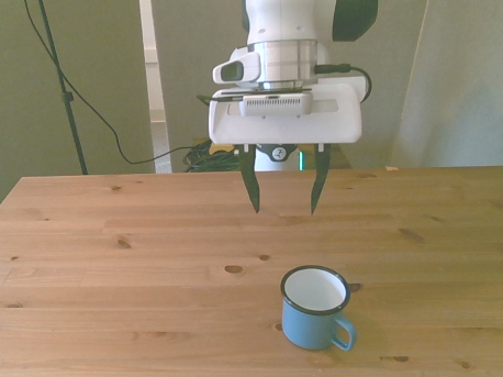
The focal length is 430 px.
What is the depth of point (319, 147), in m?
0.559
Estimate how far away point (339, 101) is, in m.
0.528
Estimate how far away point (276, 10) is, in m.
0.498
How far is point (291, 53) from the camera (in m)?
0.508
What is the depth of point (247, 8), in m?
0.527
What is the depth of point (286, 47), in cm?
50.6
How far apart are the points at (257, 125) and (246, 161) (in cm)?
5.2
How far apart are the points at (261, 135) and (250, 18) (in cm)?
14.4
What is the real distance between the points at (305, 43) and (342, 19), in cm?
9.6
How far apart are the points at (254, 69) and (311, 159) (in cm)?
13.7
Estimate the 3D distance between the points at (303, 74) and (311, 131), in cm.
7.2
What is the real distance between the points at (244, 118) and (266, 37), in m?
0.104
